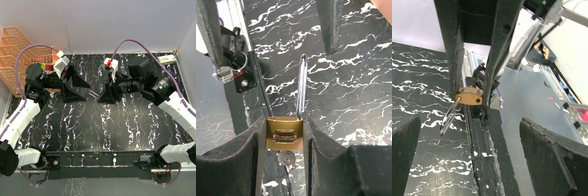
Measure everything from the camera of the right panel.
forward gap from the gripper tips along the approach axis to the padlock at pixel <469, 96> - 4.4 centimetres
